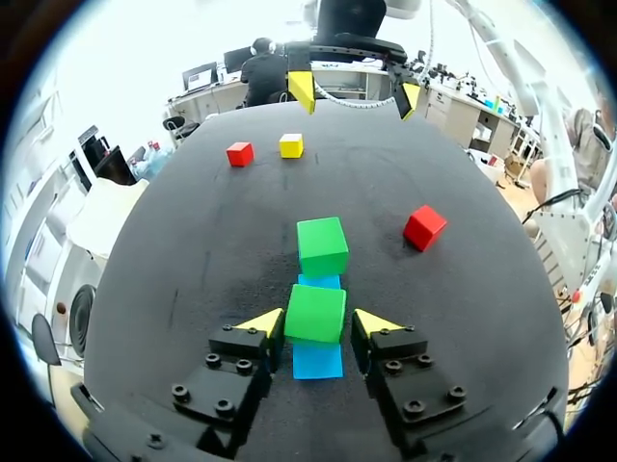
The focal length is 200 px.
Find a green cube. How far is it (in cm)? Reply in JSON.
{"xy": [315, 308], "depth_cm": 10.1}
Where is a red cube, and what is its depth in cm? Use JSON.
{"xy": [425, 226], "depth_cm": 17.3}
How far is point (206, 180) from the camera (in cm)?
28.3
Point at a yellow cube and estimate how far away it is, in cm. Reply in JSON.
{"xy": [292, 146], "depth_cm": 29.0}
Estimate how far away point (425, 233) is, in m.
0.176
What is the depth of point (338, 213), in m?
0.228
